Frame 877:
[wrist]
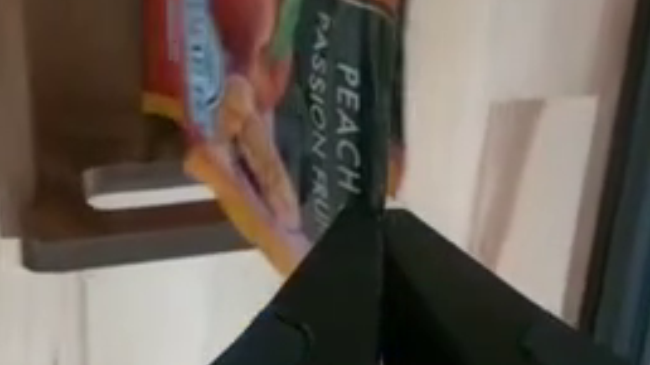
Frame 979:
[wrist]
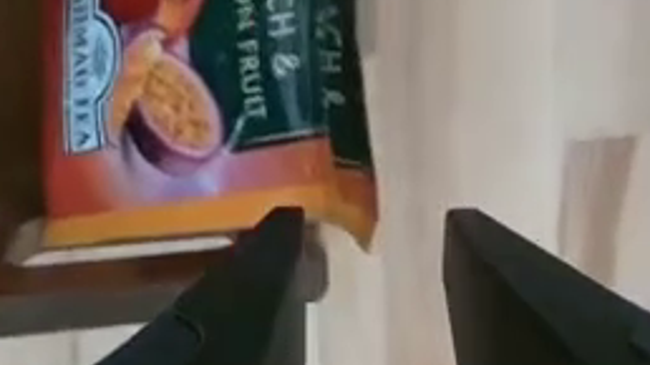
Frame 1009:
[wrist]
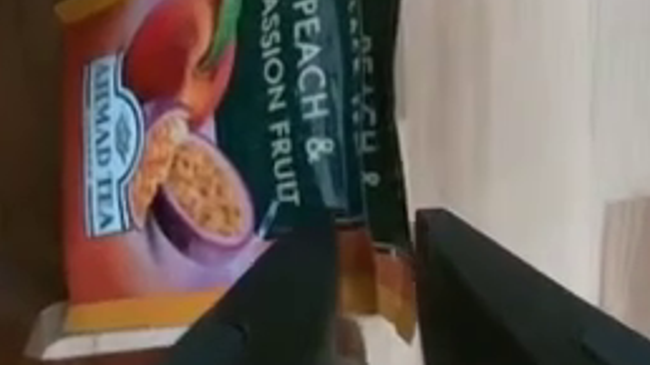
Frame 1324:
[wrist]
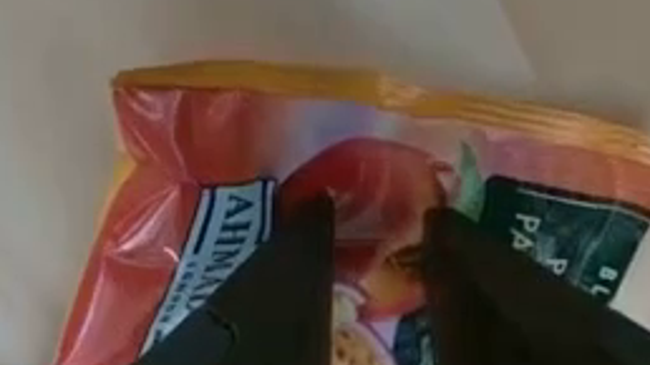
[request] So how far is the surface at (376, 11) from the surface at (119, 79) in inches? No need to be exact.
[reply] 1 inch
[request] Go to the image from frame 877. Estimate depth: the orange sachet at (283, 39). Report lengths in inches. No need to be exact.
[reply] 5 inches
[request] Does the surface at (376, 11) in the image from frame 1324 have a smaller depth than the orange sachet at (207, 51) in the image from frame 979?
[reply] yes
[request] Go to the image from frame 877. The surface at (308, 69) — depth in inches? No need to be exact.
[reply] 5 inches
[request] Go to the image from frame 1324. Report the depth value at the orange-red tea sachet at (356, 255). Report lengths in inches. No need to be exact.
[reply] 4 inches
